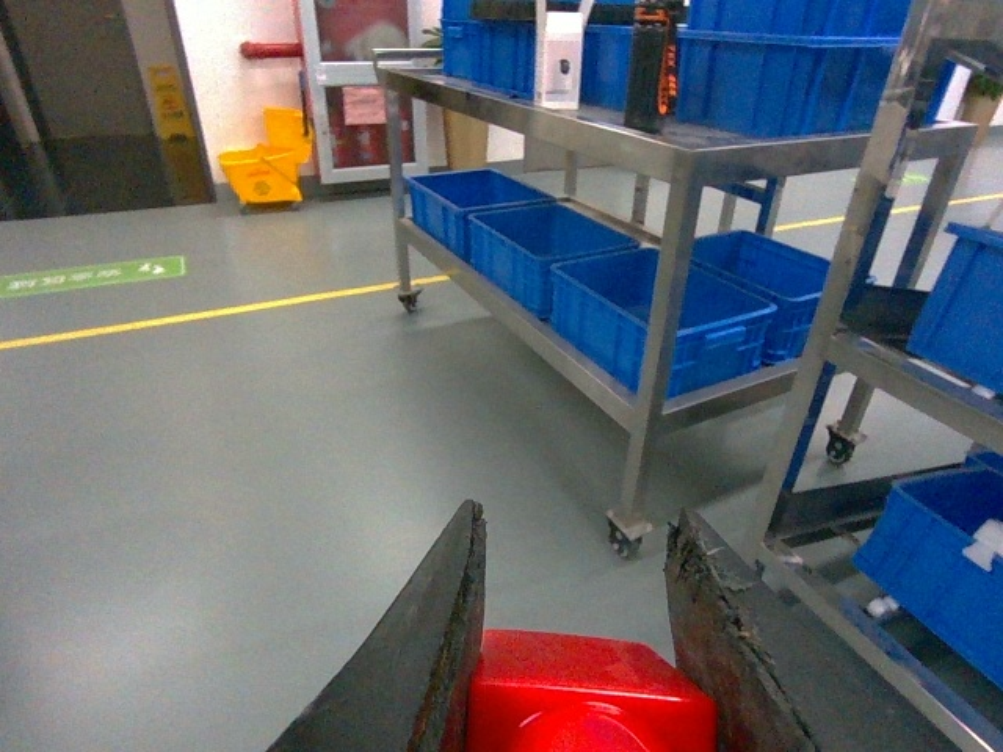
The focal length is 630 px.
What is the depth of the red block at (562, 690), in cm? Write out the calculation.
Real size ≈ 2.9 cm
Edge pixels: (470, 690), (701, 690)
Size in pixels = 701 − 470 = 231 px
Distance from the camera = focal length × real size ÷ size in pixels = 630 × 2.9 ÷ 231 = 7.9 cm
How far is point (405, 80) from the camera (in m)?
1.99
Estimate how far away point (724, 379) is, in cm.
135.5
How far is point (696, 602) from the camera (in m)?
0.09
